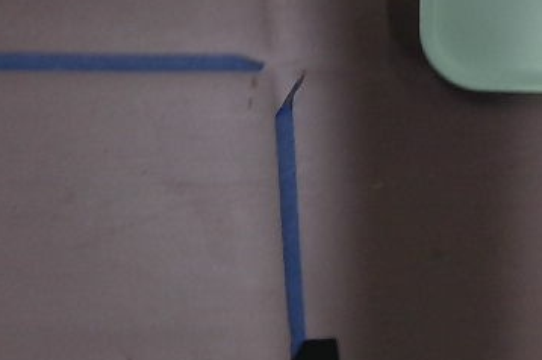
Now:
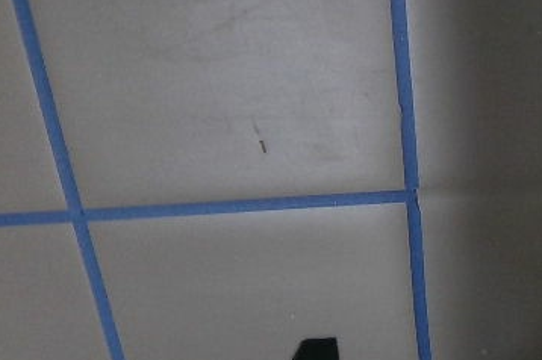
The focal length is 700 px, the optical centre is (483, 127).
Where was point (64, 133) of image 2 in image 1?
out of view
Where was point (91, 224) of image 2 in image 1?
out of view
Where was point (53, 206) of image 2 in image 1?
out of view
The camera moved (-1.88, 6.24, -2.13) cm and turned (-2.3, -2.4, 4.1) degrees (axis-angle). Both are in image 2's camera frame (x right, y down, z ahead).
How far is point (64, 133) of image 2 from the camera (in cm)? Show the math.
Match in image 1: out of view, so can't triangulate
Estimated depth ~ 47.9 cm
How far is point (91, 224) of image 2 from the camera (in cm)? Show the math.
Match in image 1: out of view, so can't triangulate
Estimated depth ~ 50.3 cm
